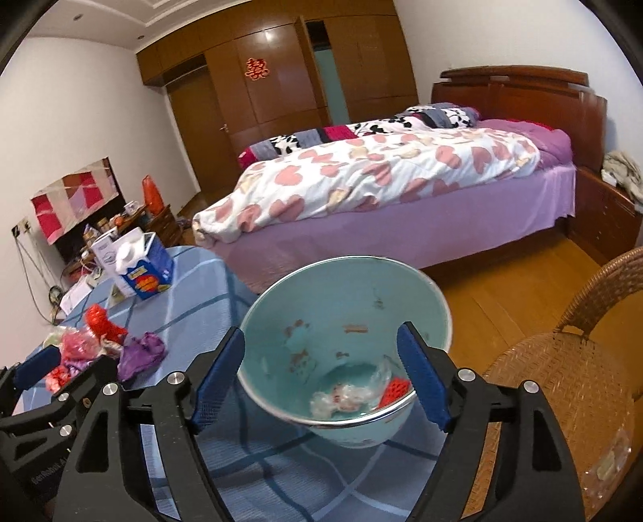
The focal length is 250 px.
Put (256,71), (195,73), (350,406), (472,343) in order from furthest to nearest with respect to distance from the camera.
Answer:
(195,73) → (256,71) → (472,343) → (350,406)

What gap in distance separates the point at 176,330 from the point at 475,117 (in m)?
2.168

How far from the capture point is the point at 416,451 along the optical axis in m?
0.264

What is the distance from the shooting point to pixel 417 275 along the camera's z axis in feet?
0.865

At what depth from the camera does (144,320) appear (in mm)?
303

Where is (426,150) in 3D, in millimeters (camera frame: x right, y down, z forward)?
(387, -401, 758)

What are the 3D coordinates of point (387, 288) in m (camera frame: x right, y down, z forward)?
(0.091, 0.032, 0.316)

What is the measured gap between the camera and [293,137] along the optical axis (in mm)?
1532

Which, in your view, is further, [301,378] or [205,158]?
[205,158]

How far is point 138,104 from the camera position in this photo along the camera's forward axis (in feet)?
6.847

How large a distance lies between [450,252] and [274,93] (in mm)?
2933

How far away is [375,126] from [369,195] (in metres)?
1.048

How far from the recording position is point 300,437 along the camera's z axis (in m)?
0.278

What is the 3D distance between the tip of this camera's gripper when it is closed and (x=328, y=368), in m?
0.315

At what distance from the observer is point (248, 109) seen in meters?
2.672

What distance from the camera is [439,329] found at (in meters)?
0.219

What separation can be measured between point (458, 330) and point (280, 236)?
0.735m

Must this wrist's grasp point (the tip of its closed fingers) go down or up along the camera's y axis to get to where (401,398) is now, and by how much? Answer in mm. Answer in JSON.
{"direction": "down", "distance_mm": 64}

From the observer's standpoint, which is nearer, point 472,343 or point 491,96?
point 472,343

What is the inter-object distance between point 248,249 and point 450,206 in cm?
72.3

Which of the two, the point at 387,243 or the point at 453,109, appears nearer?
the point at 387,243

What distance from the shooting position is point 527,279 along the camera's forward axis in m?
0.864

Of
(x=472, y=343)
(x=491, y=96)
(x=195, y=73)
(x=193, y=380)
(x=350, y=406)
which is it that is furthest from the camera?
(x=195, y=73)

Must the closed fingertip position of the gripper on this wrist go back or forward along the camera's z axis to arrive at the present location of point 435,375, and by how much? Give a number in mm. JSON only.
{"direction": "back", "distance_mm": 56}

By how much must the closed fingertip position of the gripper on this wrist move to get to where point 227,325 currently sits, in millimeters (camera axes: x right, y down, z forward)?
(-99, 31, 121)

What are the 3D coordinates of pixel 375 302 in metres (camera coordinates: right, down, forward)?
(0.081, 0.055, 0.342)

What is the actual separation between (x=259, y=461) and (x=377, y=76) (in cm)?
374.3
